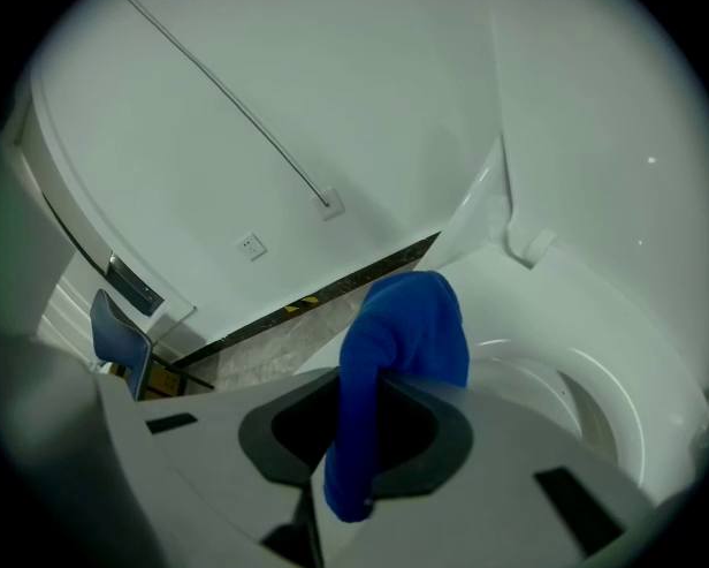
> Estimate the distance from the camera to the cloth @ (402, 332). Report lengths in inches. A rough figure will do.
4 in
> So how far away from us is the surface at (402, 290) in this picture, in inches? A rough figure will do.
4 in
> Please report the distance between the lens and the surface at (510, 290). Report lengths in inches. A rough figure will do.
4 in
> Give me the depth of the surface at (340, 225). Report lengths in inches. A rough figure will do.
25 in
